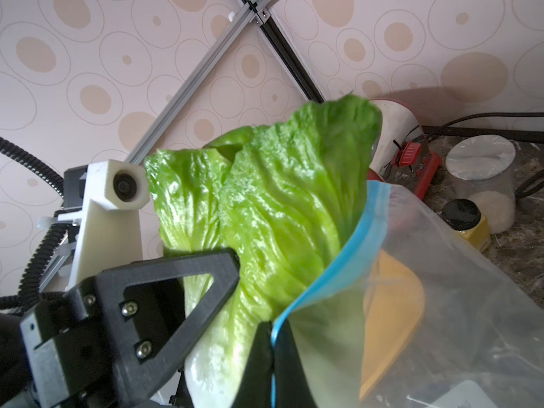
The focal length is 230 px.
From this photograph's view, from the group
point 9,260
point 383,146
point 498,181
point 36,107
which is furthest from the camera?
point 9,260

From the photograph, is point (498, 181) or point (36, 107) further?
point (36, 107)

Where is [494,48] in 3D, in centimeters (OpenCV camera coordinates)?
(36.8, -23.9, 37.3)

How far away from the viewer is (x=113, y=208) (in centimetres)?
15.9

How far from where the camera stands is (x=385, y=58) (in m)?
0.515

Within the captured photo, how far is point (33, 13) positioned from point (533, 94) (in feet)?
3.055

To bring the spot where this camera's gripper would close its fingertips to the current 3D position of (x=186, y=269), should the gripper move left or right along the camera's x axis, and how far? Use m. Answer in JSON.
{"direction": "left", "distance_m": 0.045}

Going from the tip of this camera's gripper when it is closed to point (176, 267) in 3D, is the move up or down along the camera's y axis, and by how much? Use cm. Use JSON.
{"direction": "up", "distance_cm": 2.0}

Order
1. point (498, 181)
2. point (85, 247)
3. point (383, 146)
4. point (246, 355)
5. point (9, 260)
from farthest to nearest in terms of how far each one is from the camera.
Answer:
point (9, 260) > point (383, 146) > point (498, 181) > point (85, 247) > point (246, 355)

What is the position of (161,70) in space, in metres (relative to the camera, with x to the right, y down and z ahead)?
(-0.276, -0.312, 0.570)

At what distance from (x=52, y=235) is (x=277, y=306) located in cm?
17.3

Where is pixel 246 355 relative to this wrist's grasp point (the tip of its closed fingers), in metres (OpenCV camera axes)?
(-0.013, 0.014, 0.009)

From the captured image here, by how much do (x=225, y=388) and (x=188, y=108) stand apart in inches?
25.35

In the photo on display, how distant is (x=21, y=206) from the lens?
51.9cm

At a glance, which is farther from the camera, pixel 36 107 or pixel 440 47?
pixel 36 107

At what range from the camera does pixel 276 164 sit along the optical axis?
98 mm

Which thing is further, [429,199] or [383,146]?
[429,199]

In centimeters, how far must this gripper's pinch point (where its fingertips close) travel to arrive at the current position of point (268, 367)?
2.7

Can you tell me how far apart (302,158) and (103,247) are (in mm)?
148

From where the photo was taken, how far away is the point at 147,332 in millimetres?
123

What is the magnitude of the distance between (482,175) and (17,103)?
82.5 centimetres

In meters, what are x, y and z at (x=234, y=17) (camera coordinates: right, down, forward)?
(-0.098, -0.455, 0.596)

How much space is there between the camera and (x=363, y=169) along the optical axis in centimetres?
10.0

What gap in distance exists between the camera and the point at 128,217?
0.173 metres

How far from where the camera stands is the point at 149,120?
588 mm

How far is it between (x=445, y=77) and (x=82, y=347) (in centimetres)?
64.5

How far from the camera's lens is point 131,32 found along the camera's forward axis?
0.523 metres
